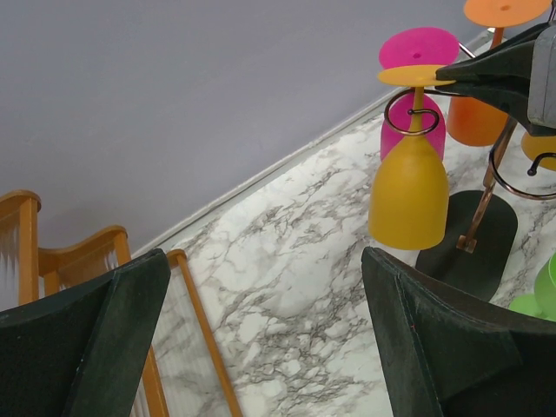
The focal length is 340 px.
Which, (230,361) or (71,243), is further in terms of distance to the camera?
(71,243)

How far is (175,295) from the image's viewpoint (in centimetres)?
65.1

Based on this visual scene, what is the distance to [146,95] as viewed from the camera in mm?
534

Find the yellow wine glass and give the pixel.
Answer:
(408, 195)

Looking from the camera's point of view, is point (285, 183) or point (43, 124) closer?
point (43, 124)

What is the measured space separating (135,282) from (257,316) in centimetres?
49.9

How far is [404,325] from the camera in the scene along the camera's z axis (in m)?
0.10

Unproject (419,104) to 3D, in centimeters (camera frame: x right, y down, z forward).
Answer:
(12.4, -9.8, 30.5)

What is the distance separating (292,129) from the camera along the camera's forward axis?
736 mm

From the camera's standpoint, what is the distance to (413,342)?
94 millimetres

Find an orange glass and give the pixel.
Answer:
(478,117)

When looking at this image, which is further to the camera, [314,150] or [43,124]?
[314,150]

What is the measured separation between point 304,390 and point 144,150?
0.47 metres

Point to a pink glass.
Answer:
(417, 48)

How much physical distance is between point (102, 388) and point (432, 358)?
8.8 centimetres

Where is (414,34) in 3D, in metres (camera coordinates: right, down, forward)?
(0.138, -0.185, 0.349)

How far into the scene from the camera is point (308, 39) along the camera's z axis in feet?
2.01

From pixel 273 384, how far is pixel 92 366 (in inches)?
19.34

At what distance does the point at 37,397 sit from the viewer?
69 mm

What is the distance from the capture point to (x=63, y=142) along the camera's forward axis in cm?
51.8
